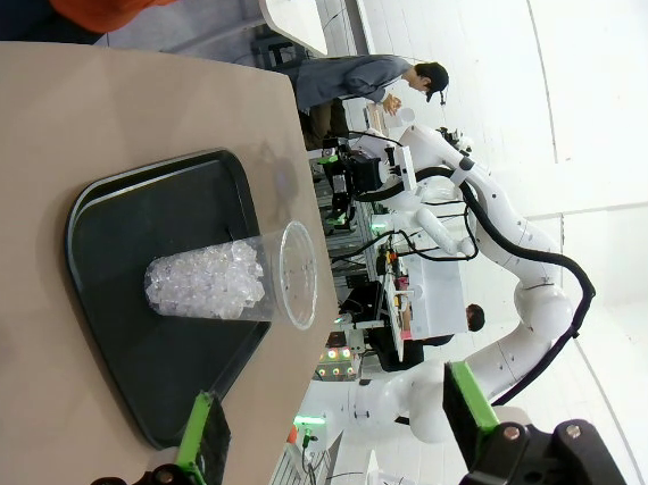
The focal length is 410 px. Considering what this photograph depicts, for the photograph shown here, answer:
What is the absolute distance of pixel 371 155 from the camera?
73.0 cm

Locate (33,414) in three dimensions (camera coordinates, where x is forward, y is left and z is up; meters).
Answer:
(0.220, 0.207, -0.116)

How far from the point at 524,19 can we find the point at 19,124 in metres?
4.257

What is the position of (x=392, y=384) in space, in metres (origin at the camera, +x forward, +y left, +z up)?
(0.905, -0.161, -0.330)

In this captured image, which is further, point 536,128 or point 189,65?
point 536,128

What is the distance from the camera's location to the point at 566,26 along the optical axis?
10.259 feet

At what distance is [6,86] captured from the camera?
8.66 inches

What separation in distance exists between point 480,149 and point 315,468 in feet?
11.663

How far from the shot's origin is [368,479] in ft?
3.958

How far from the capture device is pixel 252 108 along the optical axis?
66.9cm

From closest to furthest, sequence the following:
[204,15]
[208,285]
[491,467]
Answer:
[491,467] < [208,285] < [204,15]

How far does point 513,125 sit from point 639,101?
1.450 meters

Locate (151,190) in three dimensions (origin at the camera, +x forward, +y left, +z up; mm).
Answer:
(394, 176, 56)

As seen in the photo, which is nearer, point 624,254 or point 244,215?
point 244,215

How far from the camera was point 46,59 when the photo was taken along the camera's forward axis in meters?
0.257

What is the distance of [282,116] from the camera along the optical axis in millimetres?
815

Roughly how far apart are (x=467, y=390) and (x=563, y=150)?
423.5cm

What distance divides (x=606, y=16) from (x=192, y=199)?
4.443 metres

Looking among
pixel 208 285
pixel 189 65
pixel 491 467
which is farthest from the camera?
pixel 189 65

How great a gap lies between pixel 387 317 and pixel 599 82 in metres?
3.134

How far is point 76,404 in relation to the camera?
26.2 cm

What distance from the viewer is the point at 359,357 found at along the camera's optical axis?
9.814 feet

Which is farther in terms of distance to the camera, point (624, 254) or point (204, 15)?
point (624, 254)
